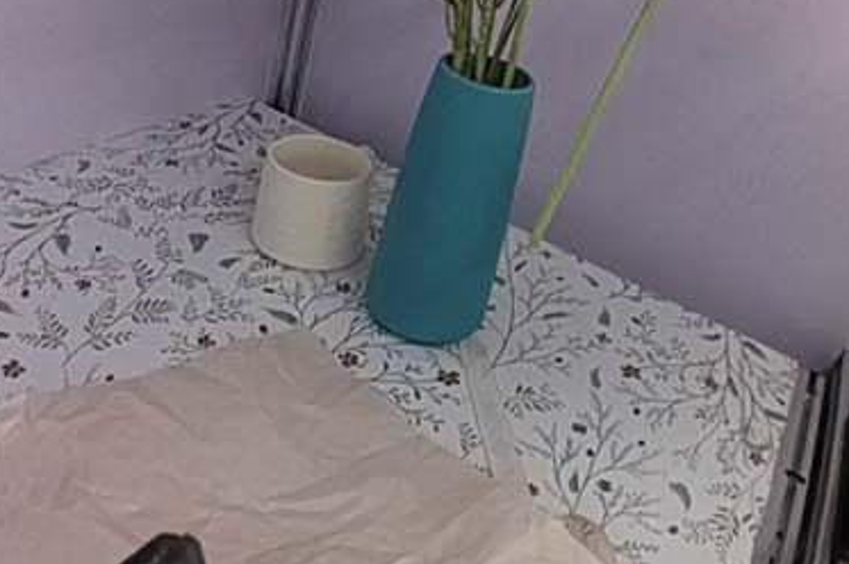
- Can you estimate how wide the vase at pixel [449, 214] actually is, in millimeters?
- About 84 millimeters
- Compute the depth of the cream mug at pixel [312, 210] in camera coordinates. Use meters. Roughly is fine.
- About 0.61 meters
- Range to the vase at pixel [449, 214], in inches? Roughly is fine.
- About 21 inches
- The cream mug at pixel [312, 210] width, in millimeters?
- About 92 millimeters
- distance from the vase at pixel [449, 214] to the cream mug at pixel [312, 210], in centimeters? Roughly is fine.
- About 14 centimeters
